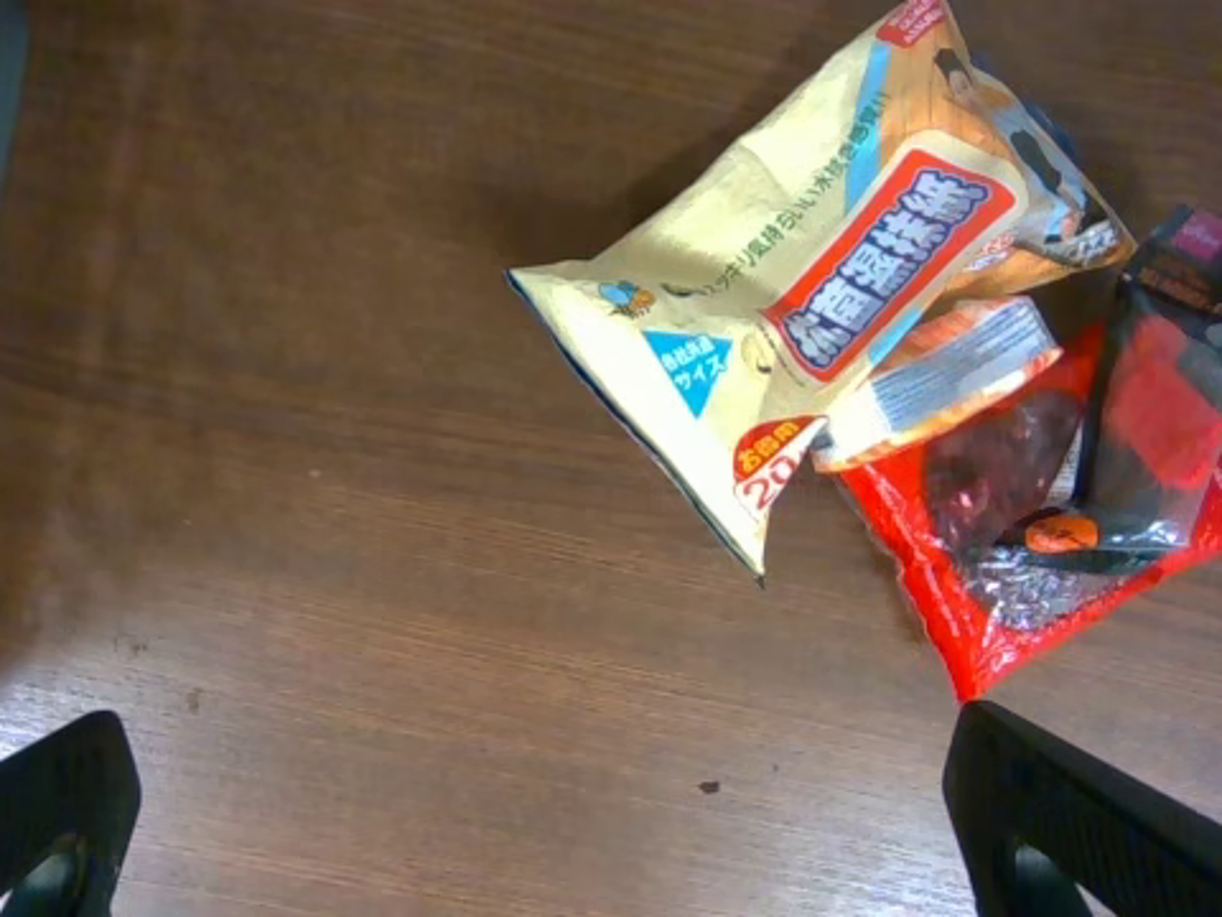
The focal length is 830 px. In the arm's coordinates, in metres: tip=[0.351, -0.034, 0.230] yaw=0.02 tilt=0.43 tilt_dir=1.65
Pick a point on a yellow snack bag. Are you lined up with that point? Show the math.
Yellow snack bag: at (897, 199)
Going straight down, the gripper lands at: (559, 528)
Gap right in the picture: about 0.114 m
Gap up in the picture: about 0.120 m
Picture right, in the arm's axes = (cos(yaw), sin(yaw)) = (cos(0.02), sin(0.02)) = (1.000, 0.020)
Picture up, in the arm's axes = (-sin(yaw), cos(yaw)) = (-0.020, 1.000)
Move = gap right * picture right + gap up * picture up = 0.114 * (1.000, 0.020) + 0.120 * (-0.020, 1.000) = (0.112, 0.122) m
Goal = tip + move = (0.351, -0.034) + (0.112, 0.122) = (0.463, 0.088) m
Length of the move = sqrt(0.112^2 + 0.122^2) = 0.166 m
Lined up (within 0.02 m)? 0.166 >= 0.02, so no
